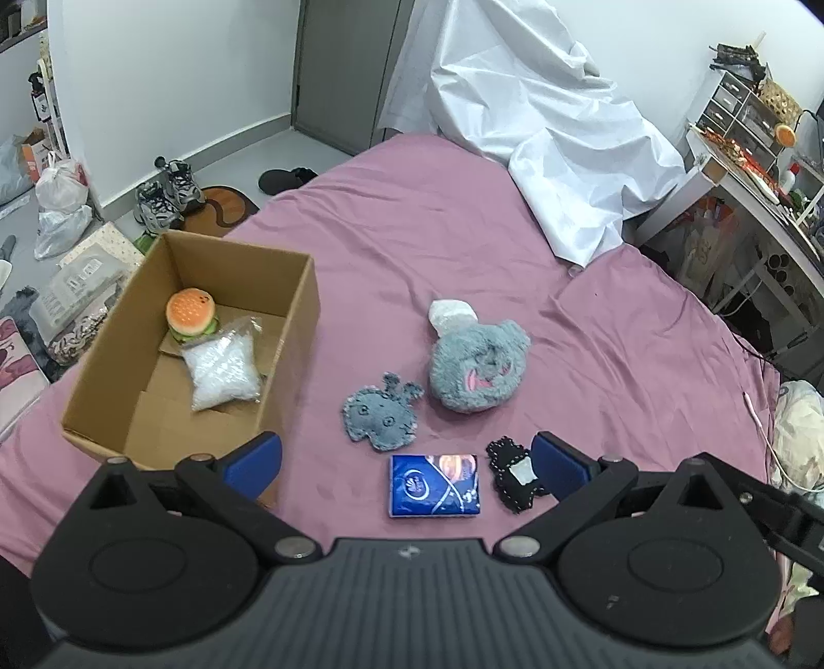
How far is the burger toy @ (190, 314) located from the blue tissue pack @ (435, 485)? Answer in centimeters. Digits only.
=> 26.0
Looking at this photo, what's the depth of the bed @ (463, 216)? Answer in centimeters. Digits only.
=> 51.2
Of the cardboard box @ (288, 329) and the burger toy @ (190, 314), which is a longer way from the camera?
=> burger toy
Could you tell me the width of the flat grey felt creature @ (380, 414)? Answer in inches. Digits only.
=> 2.5
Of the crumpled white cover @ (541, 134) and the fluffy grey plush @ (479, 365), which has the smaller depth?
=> fluffy grey plush
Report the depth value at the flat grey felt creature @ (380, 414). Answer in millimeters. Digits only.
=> 315
